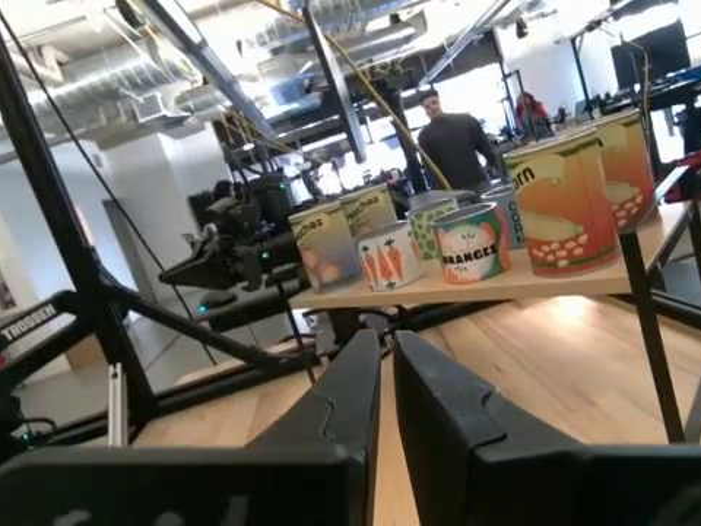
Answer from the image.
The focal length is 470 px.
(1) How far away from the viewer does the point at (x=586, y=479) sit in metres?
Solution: 0.04 m
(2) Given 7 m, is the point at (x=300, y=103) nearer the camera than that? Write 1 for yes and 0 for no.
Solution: 1
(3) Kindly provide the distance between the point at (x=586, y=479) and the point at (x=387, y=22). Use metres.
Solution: 5.26 m
